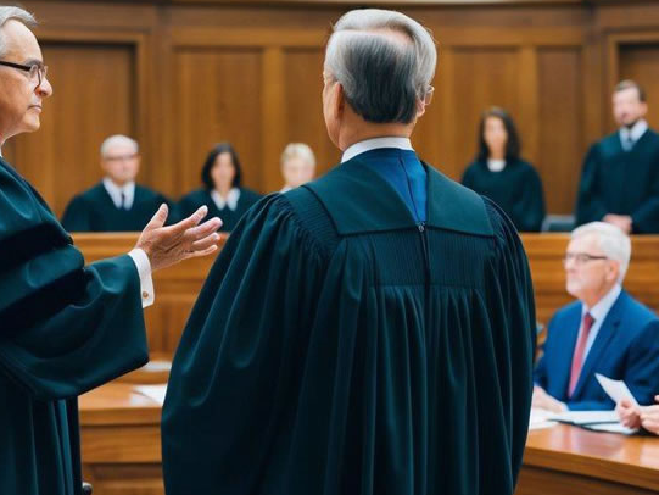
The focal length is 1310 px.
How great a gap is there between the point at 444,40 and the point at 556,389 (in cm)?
676

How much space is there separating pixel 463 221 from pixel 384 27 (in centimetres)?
38

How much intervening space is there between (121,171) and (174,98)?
6.23 feet

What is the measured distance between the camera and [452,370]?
7.76ft

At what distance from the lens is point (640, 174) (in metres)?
9.65

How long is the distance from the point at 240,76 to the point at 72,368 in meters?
8.69

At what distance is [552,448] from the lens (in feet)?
13.2

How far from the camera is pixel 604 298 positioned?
4.89m

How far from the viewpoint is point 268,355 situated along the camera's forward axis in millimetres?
2302

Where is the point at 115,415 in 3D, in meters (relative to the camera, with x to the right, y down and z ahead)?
(-0.78, 0.61, 4.77)

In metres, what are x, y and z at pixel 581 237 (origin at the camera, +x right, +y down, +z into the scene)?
(0.94, -0.04, 4.93)

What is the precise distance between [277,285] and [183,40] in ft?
29.5

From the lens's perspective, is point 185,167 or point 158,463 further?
point 185,167

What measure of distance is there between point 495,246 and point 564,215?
9.29 meters

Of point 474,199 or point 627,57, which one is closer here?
point 474,199

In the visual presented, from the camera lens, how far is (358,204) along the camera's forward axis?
2.33 meters

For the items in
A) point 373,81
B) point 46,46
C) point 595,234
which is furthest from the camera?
point 46,46

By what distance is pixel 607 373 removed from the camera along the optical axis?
4.75m

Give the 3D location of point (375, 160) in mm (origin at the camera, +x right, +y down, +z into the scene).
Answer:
(83, -158, 2369)

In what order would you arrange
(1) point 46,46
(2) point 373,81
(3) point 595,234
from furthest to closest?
(1) point 46,46 → (3) point 595,234 → (2) point 373,81

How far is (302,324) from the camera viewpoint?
7.57 ft

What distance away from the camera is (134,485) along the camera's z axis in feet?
16.2

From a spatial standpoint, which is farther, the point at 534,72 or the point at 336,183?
the point at 534,72
